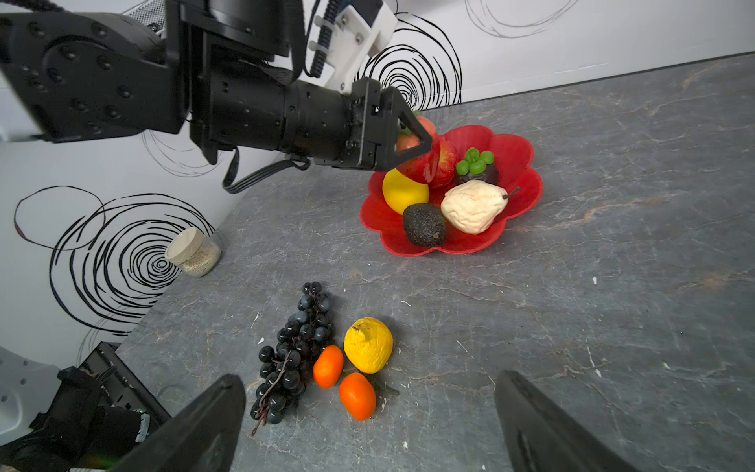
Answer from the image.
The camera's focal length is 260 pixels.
Measured along the approach axis, the fingertips are short of the dark avocado located at <423, 218> by 9.9 in.
Centering the tool tip on the glossy red flower-shaped bowl located at <512, 150> calls for a sideways translation of 8.4 in right.
For the fingertips to be even with the lemon located at <368, 343>, the arm must advance 5.7 in.
Projected onto the approach axis, the distance from the fingertips to the glossy red flower-shaped bowl located at <512, 150> comes to 13.0 in.
